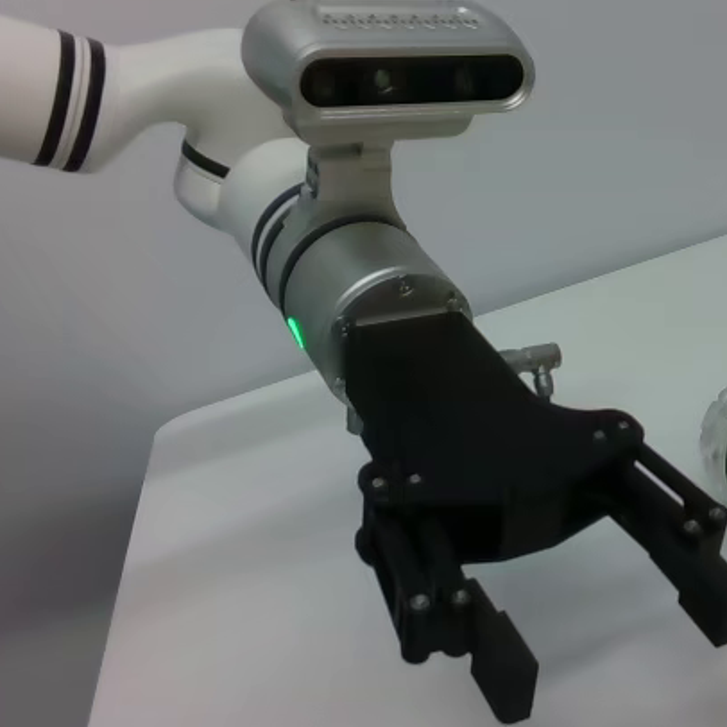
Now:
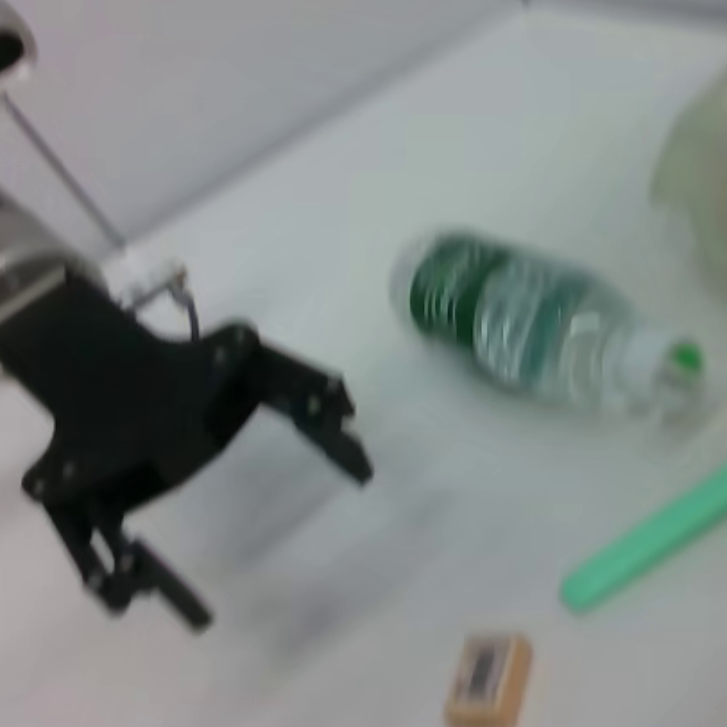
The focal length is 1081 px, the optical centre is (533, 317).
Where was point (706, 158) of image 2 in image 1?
out of view
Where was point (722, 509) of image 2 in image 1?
out of view
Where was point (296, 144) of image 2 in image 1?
[598, 277]
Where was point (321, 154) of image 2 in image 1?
[623, 292]
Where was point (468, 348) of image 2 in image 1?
out of view
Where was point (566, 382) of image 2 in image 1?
out of view
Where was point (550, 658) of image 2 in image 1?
out of view
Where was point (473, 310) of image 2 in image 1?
out of view
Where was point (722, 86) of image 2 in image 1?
out of view
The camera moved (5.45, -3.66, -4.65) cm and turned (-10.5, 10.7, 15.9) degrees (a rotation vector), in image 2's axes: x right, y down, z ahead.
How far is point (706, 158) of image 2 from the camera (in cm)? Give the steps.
Match in image 1: out of view, so can't triangulate
Estimated depth ≈ 50.6 cm
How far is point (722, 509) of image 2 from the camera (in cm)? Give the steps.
Match in image 1: out of view, so can't triangulate
Estimated depth ≈ 38.3 cm
